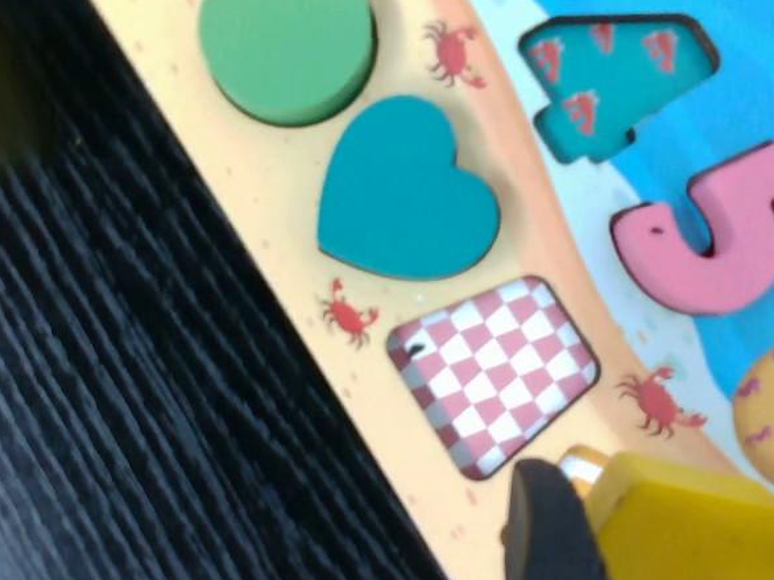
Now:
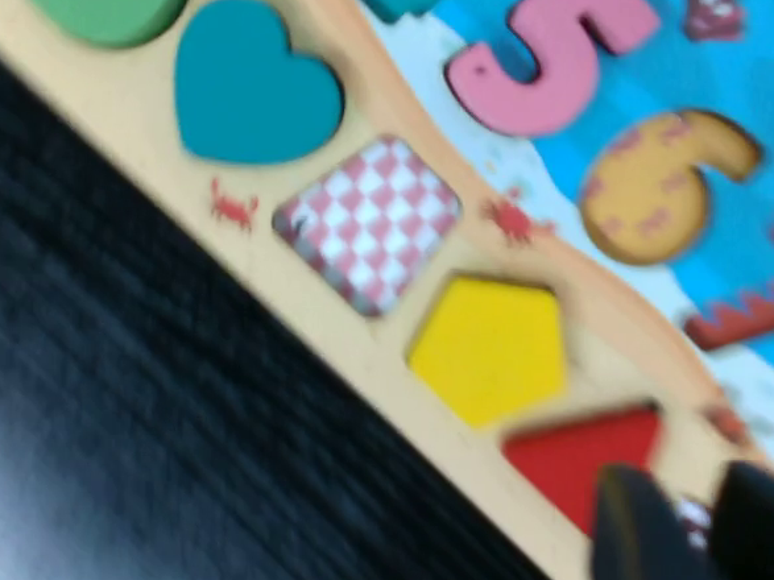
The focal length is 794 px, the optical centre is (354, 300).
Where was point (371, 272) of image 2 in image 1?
[480, 423]
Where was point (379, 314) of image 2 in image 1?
[479, 473]
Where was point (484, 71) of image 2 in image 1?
[660, 233]
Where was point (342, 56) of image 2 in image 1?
[506, 184]
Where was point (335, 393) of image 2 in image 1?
[409, 554]
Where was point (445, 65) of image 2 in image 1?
[613, 218]
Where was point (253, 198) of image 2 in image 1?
[373, 310]
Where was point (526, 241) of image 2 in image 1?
[667, 430]
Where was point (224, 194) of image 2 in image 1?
[343, 299]
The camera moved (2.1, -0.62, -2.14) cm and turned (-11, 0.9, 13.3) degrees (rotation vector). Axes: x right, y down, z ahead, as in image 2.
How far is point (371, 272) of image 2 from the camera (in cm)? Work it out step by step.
Same point in image 1: (480, 423)
Lens distortion: small
Without the rotation = (480, 423) rotated by (11, -0.9, -13.3) degrees = (474, 240)
Shift in x = 474 - 371 = 103 px
Pixels from centre = 474 - 354 = 120 px
Depth = (focal length * move right - pixels from centre * move ahead) / shift = (794 * 2.1 - 120 * (-2.14)) / 103 = (1667.4 - (-256.8)) / 103 = 1924.2 / 103 = 18.7 cm
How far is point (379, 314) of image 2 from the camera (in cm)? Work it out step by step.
Same point in image 1: (479, 473)
Lens distortion: small
Without the rotation = (479, 473) rotated by (11, -0.9, -13.3) degrees = (482, 288)
Shift in x = 482 - 379 = 103 px
Pixels from centre = 482 - 354 = 128 px
Depth = (focal length * move right - pixels from centre * move ahead) / shift = (794 * 2.1 - 128 * (-2.14)) / 103 = (1667.4 - (-273.92)) / 103 = 1941.32 / 103 = 18.8 cm
